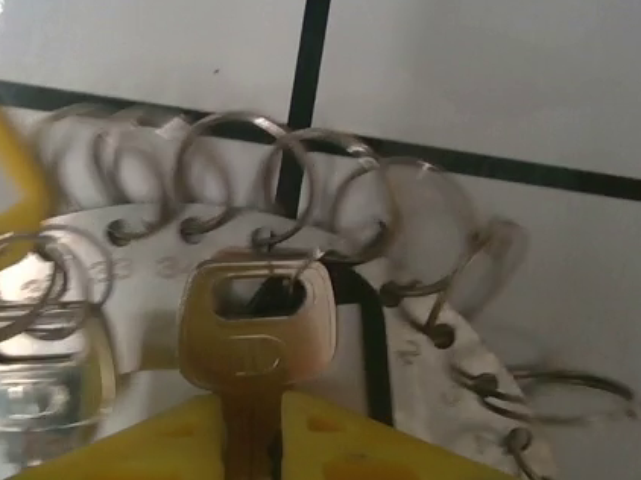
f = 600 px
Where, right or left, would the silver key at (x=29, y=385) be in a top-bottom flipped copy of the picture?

left

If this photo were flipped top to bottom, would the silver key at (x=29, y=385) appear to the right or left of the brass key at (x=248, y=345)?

left

